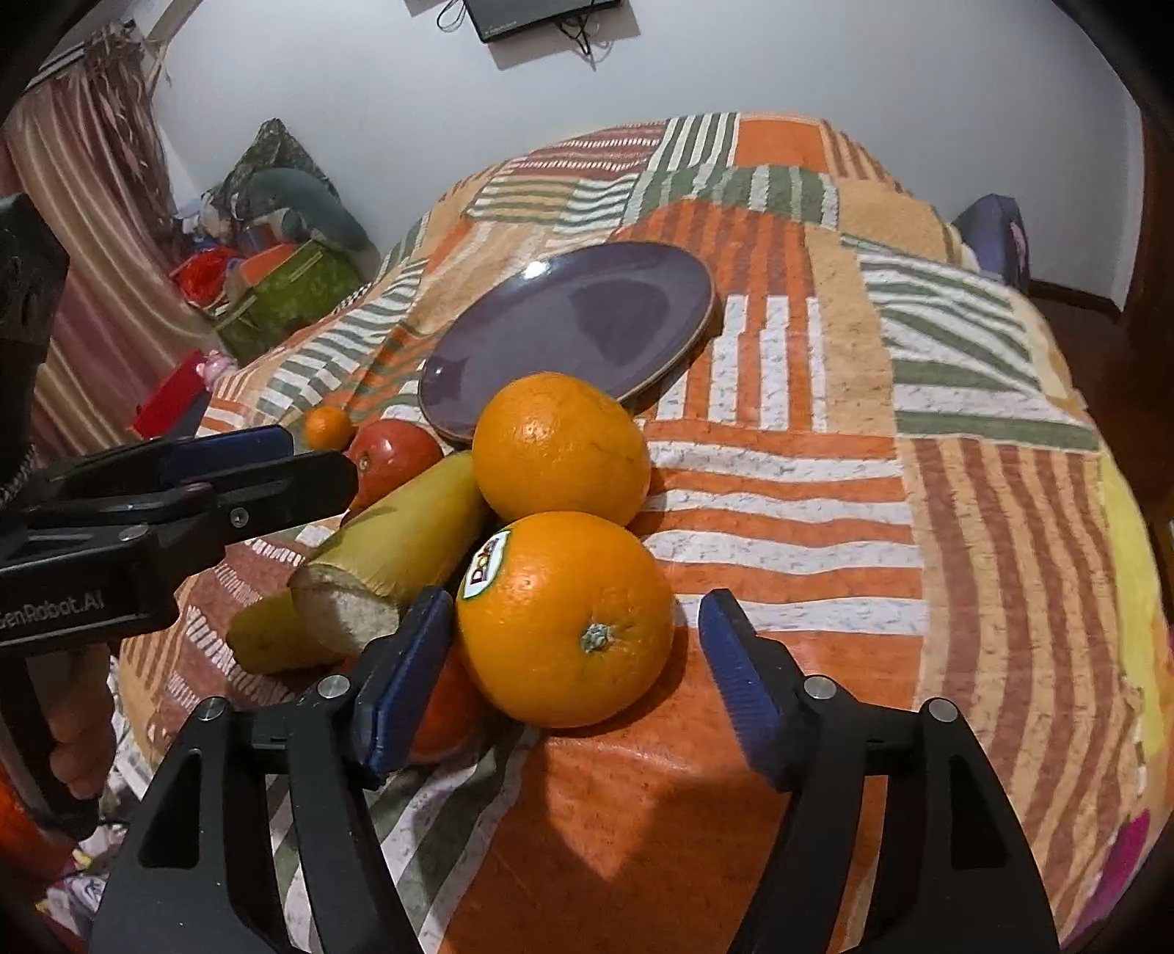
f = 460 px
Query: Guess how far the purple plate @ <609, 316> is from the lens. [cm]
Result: Looks like 26.4 centimeters.
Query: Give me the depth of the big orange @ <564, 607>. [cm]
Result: 10.3 centimeters from the camera.
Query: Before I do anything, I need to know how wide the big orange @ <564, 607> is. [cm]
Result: My estimate is 5.5 centimeters.
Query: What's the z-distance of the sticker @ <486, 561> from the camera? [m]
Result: Approximately 0.111 meters.
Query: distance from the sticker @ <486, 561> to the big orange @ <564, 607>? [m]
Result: Close to 0.023 meters.
